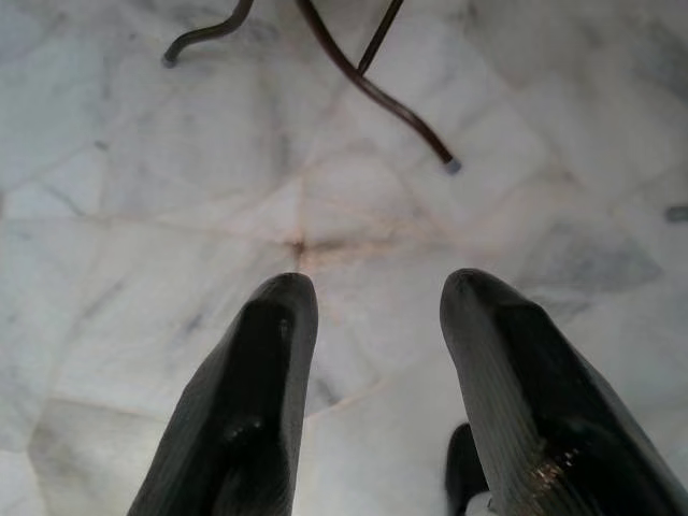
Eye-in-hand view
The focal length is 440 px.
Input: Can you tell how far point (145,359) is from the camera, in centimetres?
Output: 74.0 centimetres or so.
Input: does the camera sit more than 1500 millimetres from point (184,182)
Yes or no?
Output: no
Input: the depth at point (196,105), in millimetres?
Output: Looks like 912 millimetres.
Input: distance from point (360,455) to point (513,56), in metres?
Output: They're about 0.828 metres apart.
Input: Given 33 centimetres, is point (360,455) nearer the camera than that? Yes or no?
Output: no
